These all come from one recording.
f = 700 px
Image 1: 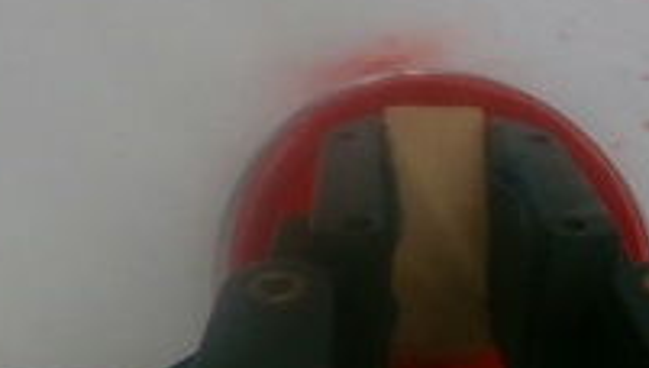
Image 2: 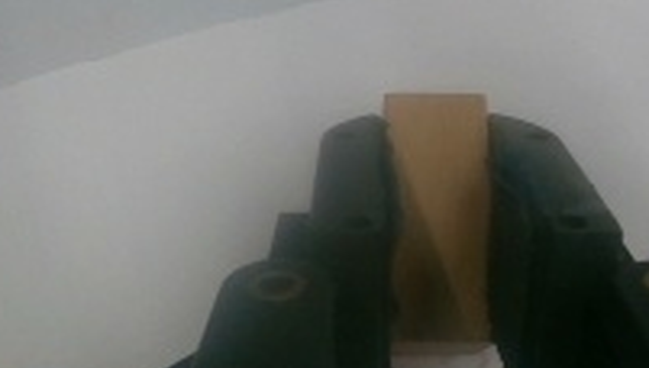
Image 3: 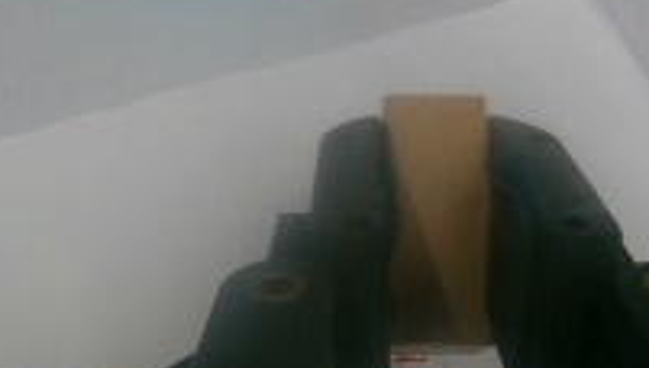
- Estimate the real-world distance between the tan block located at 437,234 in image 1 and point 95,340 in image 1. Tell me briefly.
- The distance is about 7.0 centimeters.
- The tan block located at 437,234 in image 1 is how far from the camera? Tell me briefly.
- Estimated at 9.5 centimeters.
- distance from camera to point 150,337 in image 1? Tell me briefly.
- 13.1 centimeters.
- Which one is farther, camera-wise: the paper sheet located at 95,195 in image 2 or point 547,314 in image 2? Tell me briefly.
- The farther one is the paper sheet located at 95,195 in image 2.
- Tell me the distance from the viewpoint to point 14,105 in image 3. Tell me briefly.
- Around 14.6 centimeters.
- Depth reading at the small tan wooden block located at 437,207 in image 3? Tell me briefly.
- The depth is 9.6 centimeters.
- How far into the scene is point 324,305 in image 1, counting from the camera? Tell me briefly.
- About 7.1 centimeters.
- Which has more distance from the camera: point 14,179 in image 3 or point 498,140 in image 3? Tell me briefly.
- That would be point 14,179 in image 3.
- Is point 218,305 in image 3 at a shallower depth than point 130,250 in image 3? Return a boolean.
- true
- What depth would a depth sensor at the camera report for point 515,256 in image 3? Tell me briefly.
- It's roughly 8.3 centimeters from the lens.
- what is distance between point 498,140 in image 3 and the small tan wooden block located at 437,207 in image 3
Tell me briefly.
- Around 1.3 centimeters, point to point.
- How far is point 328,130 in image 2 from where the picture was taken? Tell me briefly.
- 11.7 centimeters from the camera.
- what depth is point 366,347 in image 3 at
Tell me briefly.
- Looks like 7.9 centimeters.
